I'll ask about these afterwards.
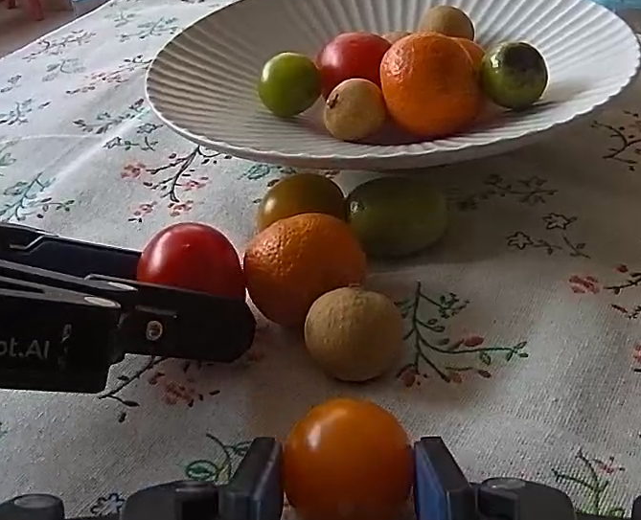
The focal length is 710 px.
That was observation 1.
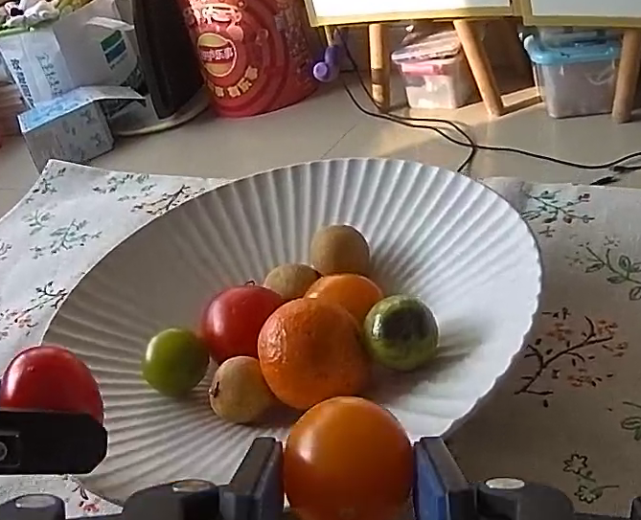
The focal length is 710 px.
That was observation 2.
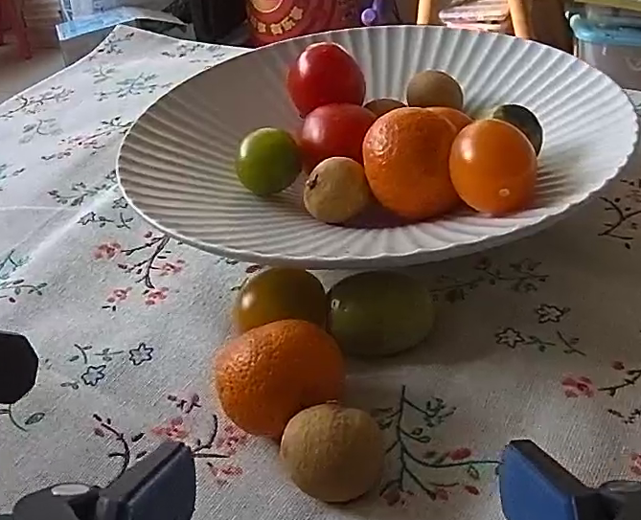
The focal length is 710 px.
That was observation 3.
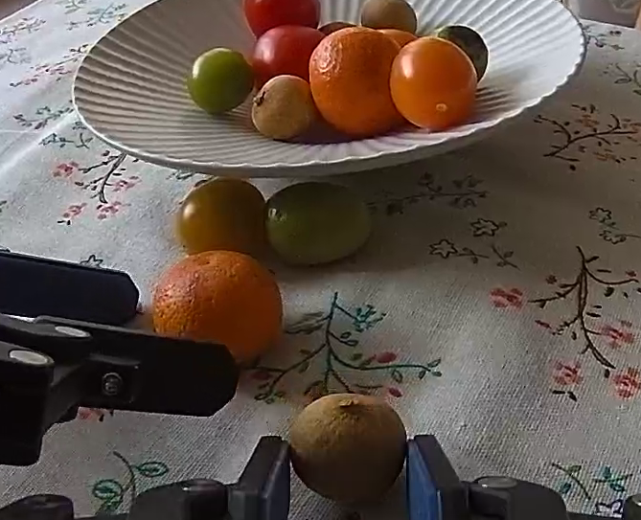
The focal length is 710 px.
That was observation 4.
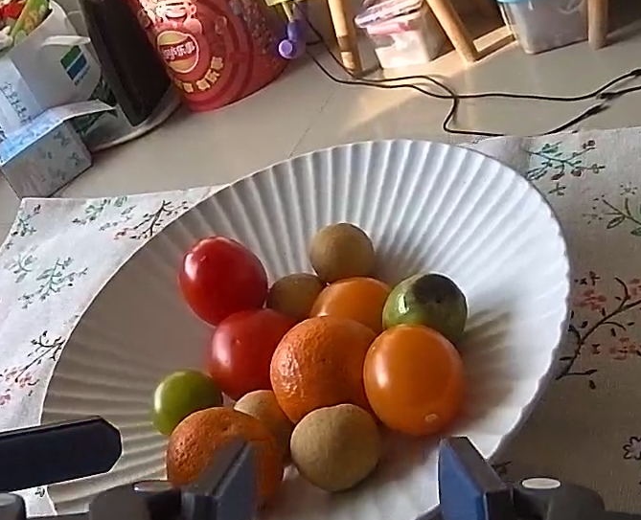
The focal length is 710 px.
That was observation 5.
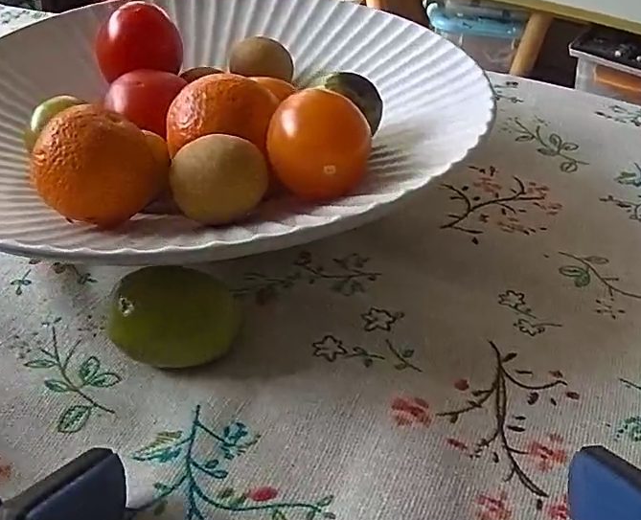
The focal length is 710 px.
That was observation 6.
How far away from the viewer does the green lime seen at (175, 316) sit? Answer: 18 cm
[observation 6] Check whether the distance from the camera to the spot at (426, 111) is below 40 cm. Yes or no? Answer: yes
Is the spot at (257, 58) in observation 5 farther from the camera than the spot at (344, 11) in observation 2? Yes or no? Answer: yes
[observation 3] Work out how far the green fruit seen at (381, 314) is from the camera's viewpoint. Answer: 22 cm
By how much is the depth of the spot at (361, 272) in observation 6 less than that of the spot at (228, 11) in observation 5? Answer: 111 cm
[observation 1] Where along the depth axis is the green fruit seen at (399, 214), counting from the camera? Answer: 23 cm
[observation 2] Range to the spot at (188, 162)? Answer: 136 cm
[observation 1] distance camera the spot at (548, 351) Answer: 19 cm
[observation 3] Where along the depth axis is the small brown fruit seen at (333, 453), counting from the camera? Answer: 17 cm
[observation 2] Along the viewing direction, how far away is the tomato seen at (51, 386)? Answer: 20 cm
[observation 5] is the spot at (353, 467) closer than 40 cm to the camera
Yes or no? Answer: yes
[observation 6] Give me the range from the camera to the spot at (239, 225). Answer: 20 cm
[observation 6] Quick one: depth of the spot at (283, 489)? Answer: 16 cm
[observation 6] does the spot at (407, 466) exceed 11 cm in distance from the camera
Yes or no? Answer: yes
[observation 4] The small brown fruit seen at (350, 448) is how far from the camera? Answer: 14 cm
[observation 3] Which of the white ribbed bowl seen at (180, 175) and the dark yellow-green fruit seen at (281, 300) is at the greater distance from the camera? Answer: the white ribbed bowl
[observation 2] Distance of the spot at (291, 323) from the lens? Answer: 25 cm
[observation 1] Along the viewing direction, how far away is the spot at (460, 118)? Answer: 27 cm
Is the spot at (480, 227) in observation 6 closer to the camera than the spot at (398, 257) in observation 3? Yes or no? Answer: no
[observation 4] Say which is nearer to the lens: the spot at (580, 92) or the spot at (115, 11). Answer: the spot at (580, 92)
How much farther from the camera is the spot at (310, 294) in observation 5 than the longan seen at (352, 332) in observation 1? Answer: 9 cm
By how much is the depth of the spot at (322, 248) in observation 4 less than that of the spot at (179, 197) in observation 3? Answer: 4 cm
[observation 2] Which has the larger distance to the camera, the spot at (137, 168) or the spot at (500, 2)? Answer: the spot at (137, 168)
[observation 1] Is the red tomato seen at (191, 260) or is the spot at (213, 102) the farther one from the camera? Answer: the spot at (213, 102)
